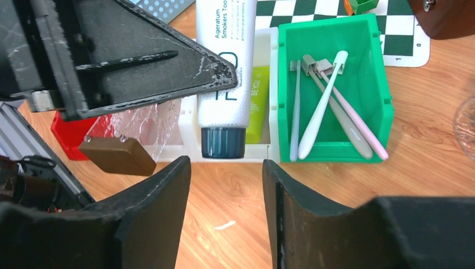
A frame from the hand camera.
the green tube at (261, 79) camera distance (inches) = 14.7
the whitish toothbrush at (312, 129) camera distance (inches) = 11.6
L/R of the green tube w.r.t. gripper = right
required lateral move for the whitish toothbrush at (312, 129) = right
